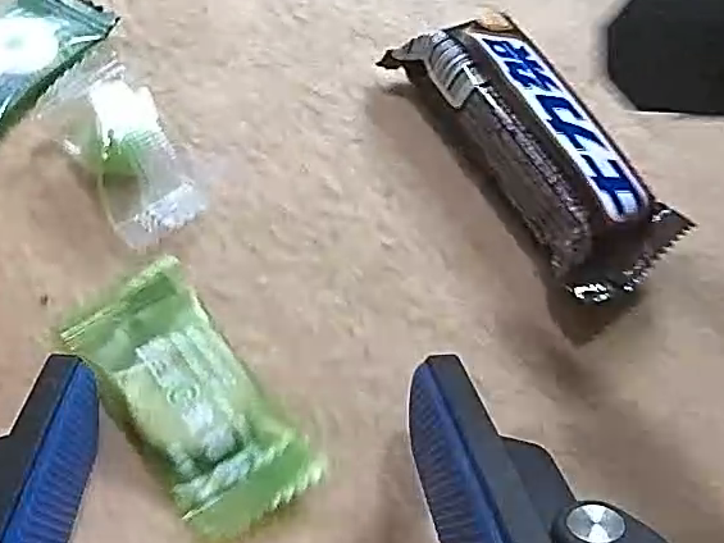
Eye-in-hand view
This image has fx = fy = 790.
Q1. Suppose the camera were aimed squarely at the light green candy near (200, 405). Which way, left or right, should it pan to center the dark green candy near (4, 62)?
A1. left

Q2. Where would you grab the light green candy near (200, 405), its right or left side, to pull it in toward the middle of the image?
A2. right

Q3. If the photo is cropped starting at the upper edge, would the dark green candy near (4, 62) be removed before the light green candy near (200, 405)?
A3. yes

